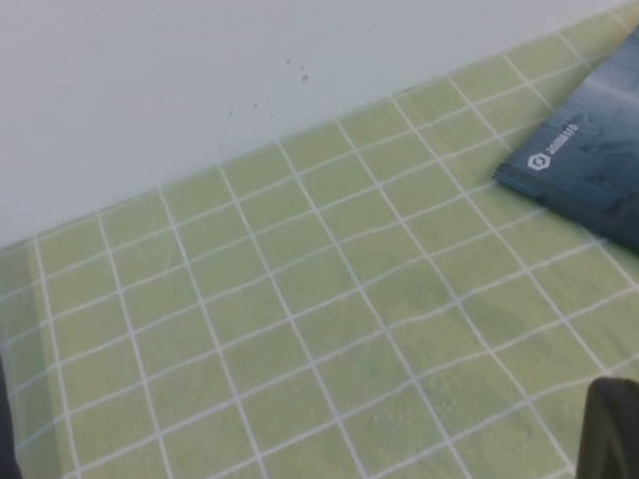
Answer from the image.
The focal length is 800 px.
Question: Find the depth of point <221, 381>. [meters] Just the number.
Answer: 0.525

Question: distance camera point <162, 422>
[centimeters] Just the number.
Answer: 51.2

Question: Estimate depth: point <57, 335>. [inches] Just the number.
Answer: 22.9

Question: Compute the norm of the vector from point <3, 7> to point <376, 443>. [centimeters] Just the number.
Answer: 36.0

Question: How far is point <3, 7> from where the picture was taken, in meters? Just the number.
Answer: 0.515

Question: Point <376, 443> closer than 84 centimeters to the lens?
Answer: Yep

